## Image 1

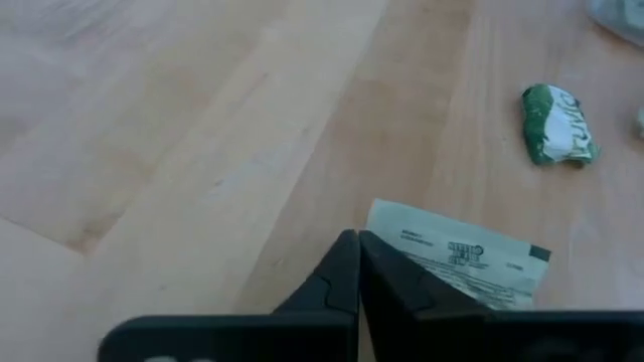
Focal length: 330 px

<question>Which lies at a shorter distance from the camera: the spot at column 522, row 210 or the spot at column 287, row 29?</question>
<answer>the spot at column 522, row 210</answer>
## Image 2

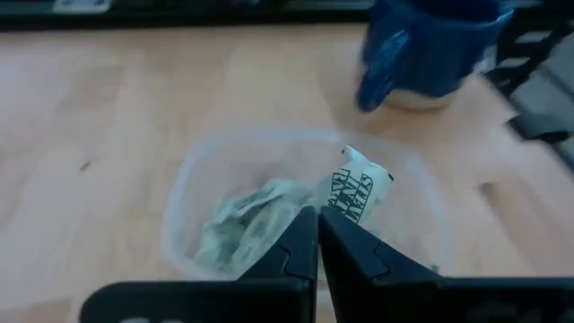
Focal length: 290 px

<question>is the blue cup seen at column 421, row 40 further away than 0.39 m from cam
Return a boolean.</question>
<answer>false</answer>
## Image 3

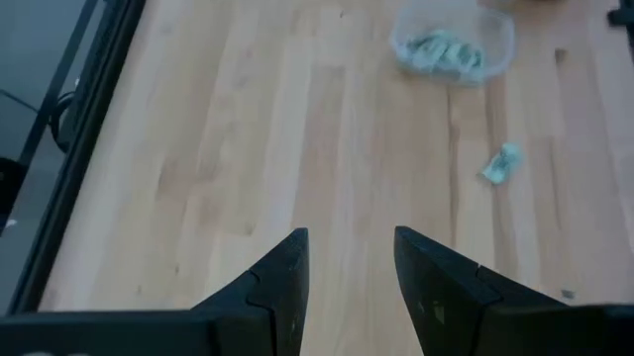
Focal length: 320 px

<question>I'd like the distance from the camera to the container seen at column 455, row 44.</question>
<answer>0.419 m</answer>
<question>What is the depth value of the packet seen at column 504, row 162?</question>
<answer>0.378 m</answer>
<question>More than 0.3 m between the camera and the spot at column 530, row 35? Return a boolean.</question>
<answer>true</answer>
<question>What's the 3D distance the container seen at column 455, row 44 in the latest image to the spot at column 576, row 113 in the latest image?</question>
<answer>0.170 m</answer>
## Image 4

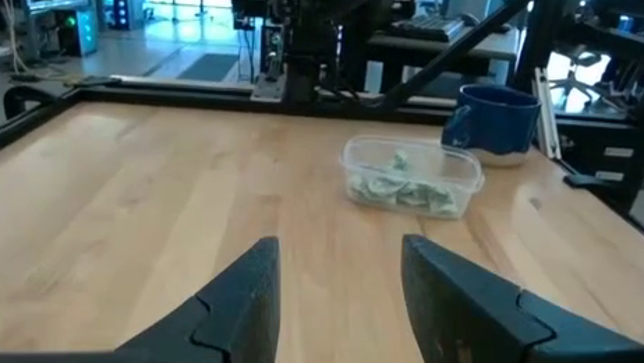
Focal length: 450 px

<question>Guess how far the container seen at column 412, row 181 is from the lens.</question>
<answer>0.464 m</answer>
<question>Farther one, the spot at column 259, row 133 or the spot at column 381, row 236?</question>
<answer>the spot at column 259, row 133</answer>
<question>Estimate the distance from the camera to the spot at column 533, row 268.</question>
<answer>0.394 m</answer>
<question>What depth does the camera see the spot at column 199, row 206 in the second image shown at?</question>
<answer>0.185 m</answer>
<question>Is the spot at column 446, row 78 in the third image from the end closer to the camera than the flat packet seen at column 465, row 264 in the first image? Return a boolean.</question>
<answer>false</answer>
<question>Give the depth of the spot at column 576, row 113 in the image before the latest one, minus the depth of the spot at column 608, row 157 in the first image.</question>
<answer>0.262 m</answer>
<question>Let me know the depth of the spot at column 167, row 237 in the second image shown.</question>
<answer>0.172 m</answer>
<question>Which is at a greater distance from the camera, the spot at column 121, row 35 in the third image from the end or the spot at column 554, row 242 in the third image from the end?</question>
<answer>the spot at column 121, row 35 in the third image from the end</answer>
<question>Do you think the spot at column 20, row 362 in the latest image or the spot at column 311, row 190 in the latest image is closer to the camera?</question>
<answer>the spot at column 20, row 362 in the latest image</answer>
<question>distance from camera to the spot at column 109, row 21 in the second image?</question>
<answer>0.295 m</answer>
